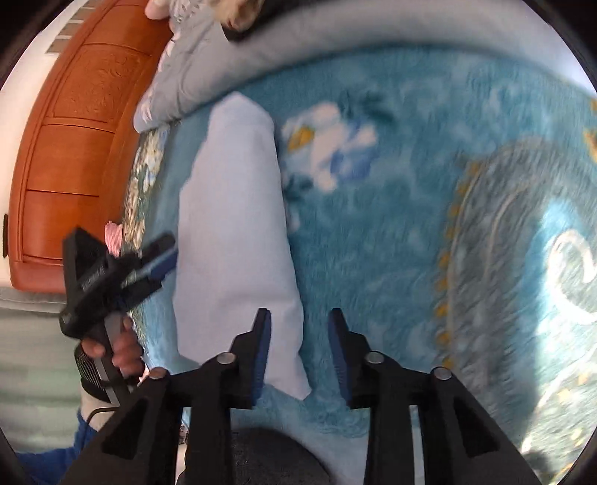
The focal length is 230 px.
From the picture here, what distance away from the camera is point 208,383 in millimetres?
63

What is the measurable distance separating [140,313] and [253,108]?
567mm

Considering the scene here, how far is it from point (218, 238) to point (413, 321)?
162 millimetres

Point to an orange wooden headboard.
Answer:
(75, 149)

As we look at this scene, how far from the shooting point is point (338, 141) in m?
0.166

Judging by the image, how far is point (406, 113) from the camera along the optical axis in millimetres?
129

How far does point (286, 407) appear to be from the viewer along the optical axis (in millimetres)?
187

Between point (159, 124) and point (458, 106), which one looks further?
point (159, 124)

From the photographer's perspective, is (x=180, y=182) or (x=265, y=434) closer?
(x=265, y=434)

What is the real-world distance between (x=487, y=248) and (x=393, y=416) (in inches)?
4.33

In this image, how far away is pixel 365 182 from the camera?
15.2 cm

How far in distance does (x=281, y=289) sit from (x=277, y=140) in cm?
14.7

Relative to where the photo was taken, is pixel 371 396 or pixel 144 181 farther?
pixel 144 181

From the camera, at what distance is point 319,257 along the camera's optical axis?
0.174 metres

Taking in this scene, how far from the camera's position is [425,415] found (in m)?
0.056

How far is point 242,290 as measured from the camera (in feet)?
0.579

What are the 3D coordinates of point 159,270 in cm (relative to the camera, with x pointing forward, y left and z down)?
(25.9, 17.9, 1.9)

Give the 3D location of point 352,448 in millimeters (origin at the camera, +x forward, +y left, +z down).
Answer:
(140, -46, 164)
